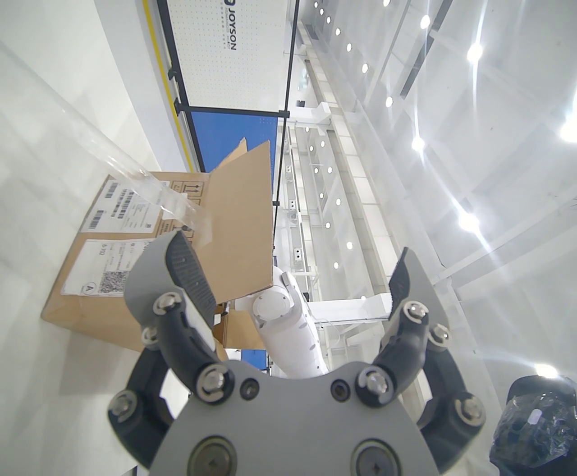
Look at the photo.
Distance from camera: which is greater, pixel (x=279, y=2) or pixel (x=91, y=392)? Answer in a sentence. Comparing how far pixel (x=279, y=2) and pixel (x=91, y=392) are from the camera, the farther is pixel (x=279, y=2).
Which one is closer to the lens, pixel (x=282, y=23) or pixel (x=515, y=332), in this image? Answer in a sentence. Looking at pixel (x=282, y=23) and pixel (x=515, y=332), the camera sits closer to pixel (x=282, y=23).
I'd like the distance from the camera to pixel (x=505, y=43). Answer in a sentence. Relative to the camera, pixel (x=505, y=43) sits at a depth of 2.68 m.
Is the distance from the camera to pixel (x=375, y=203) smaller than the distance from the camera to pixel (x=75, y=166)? No.
